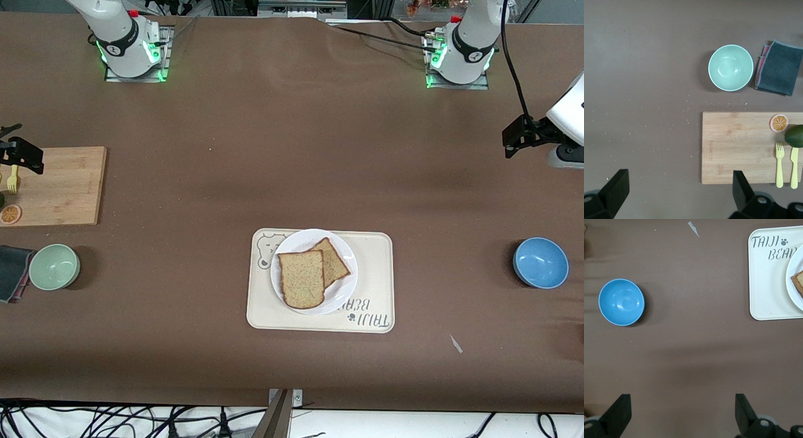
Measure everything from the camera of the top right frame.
**Question:** How far does the TCP still need to travel forward to reach the level of the avocado at pixel <800, 136>?
a) 105.2 inches
b) 51.8 inches
c) 12.5 inches
d) 25.5 inches
**Answer:** c

**Question:** gripper has to go right for the avocado at pixel <800, 136>?
a) Yes
b) No
**Answer:** a

